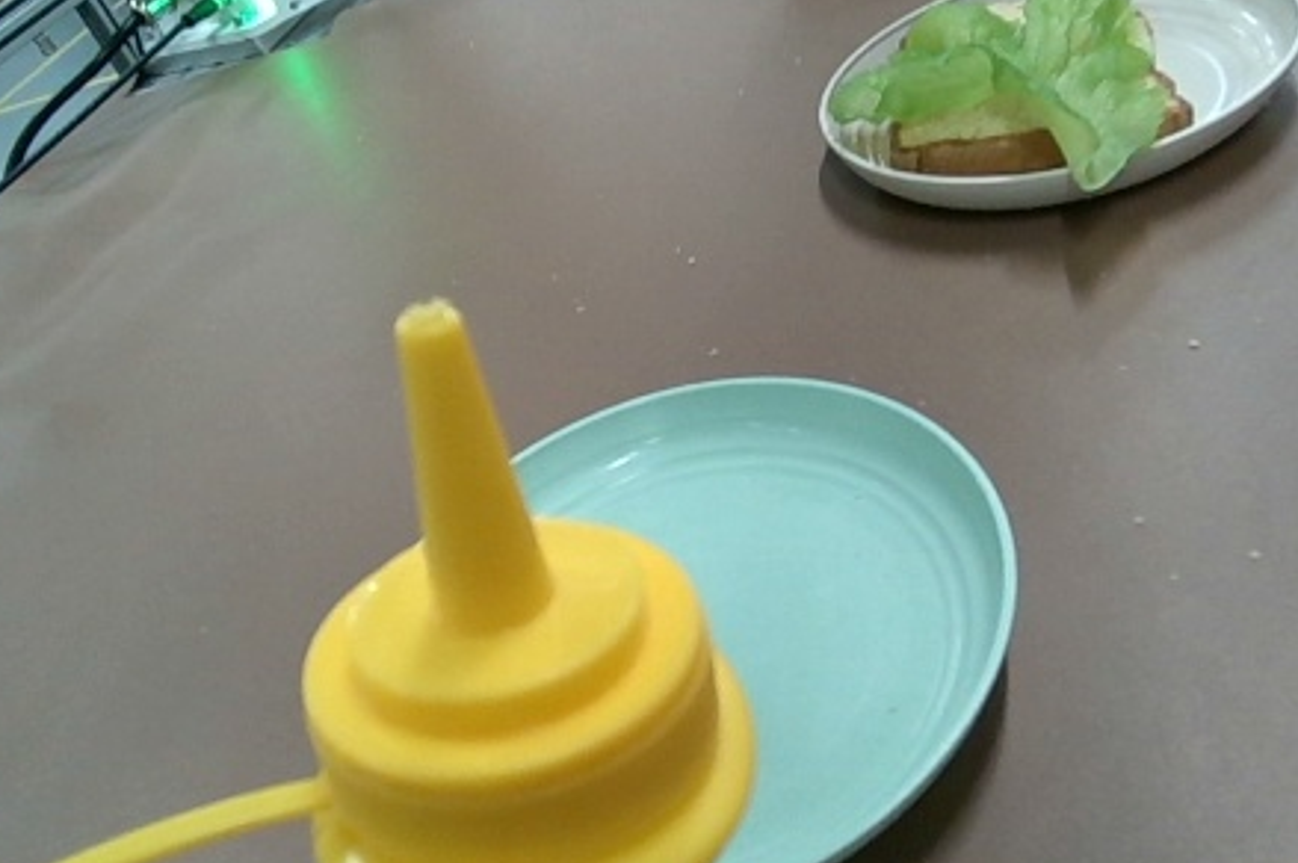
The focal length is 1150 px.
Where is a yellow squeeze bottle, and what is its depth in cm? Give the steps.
Pixel: (524, 704)
Endpoints: (308, 718), (731, 832)
Span in the image = √((731 − 308)² + (832 − 718)²) = 438 px
Actual span ≈ 3.8 cm
Distance = focal length × actual span ÷ span in the image = 1150 × 3.8 ÷ 438 = 10.0 cm
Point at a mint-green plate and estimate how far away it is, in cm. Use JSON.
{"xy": [838, 533], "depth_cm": 35.3}
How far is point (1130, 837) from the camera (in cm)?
26.4
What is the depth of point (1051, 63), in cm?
45.4
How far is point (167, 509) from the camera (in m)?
0.50
